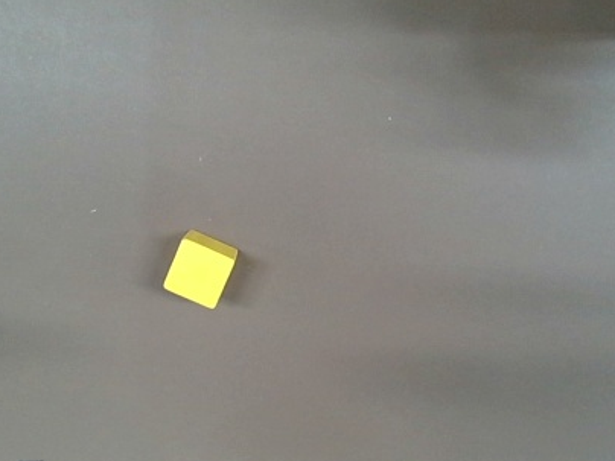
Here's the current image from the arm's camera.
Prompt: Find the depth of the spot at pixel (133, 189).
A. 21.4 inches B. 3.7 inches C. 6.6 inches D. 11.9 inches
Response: A.

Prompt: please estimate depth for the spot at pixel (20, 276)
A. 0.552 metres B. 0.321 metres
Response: A.

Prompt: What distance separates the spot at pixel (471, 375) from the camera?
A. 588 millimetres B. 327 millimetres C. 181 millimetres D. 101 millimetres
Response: A.

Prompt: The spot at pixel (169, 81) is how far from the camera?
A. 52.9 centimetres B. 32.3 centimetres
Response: A.

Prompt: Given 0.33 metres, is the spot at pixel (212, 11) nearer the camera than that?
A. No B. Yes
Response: A.

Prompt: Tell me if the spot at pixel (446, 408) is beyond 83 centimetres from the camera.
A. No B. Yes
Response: A.

